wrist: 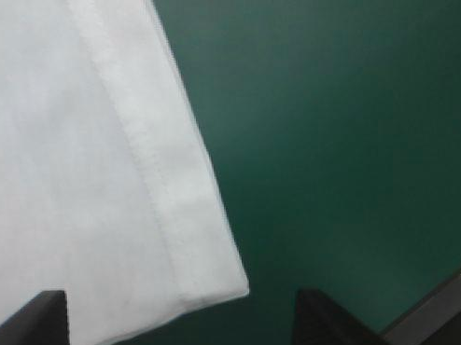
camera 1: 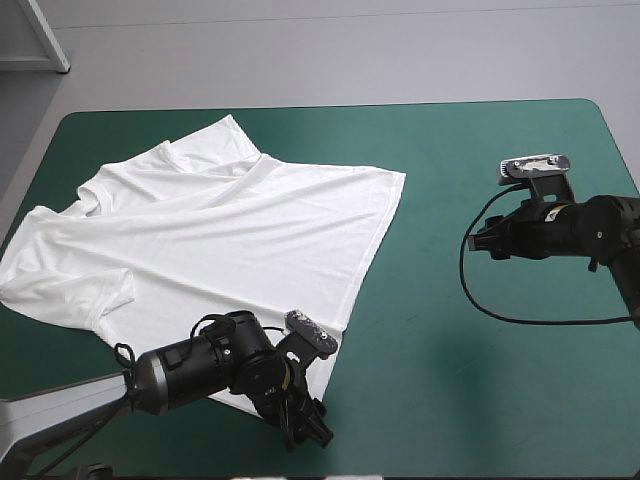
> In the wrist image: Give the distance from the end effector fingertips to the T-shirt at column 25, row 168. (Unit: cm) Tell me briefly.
roughly 7.6 cm
